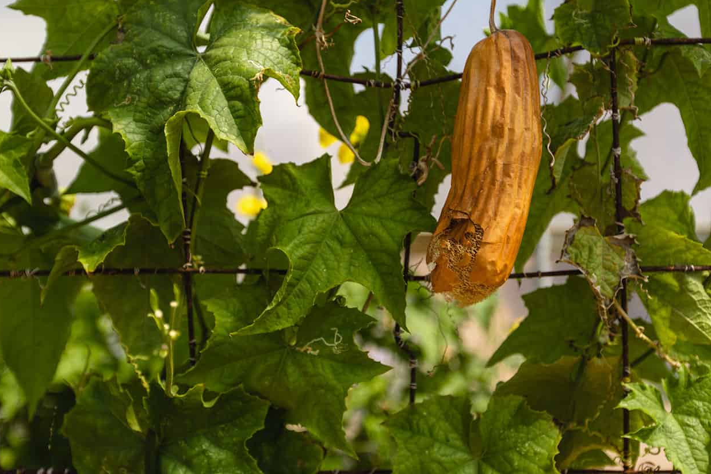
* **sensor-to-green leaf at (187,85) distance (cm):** 79.4
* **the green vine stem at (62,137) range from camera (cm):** 85.7
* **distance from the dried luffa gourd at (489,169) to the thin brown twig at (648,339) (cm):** 19.8
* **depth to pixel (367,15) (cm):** 91.2
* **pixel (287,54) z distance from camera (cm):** 78.5
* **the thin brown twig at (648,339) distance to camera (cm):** 85.9
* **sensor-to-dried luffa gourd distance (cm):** 78.0
